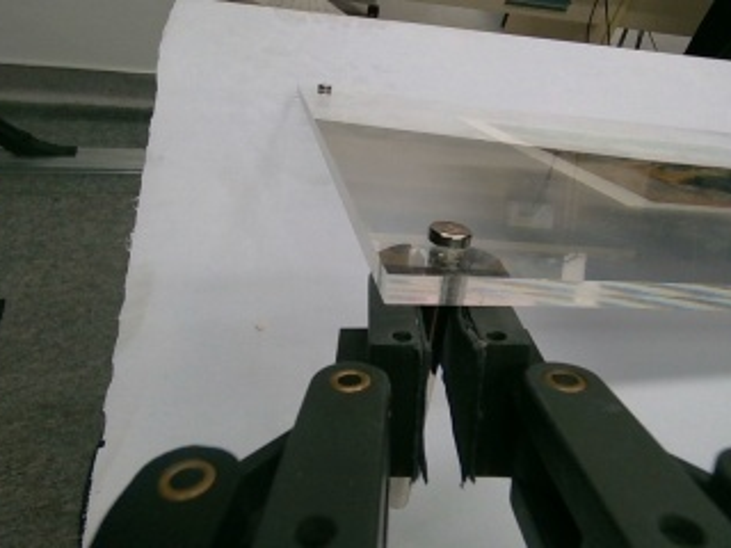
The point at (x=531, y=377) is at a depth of 7.2 cm.
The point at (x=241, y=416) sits 15.3 cm from the camera.
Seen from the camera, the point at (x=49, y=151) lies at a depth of 117.3 cm.
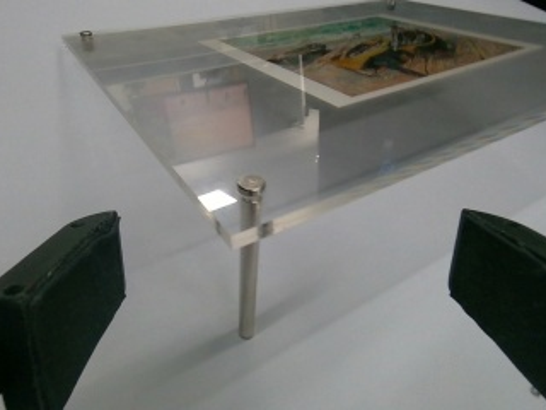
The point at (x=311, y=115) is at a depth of 15.4 cm.
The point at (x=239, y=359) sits 13.7 cm from the camera.
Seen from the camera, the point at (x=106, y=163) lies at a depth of 18.7 cm.
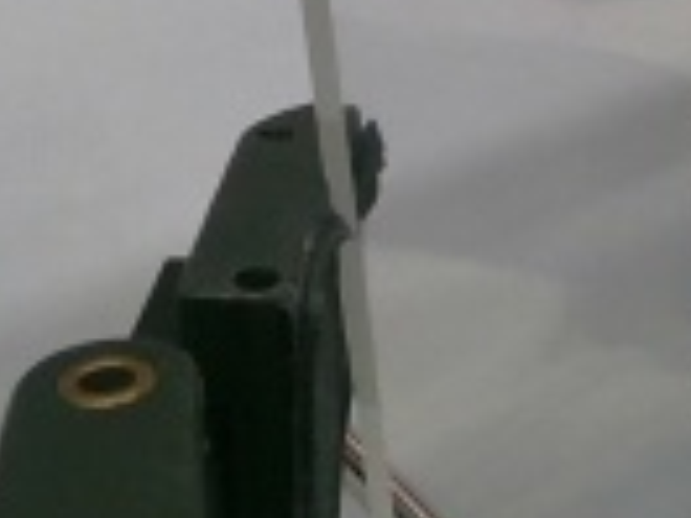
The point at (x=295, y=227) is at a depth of 8.9 cm.
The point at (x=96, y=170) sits 18.3 cm from the camera.
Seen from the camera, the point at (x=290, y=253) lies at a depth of 8.5 cm.
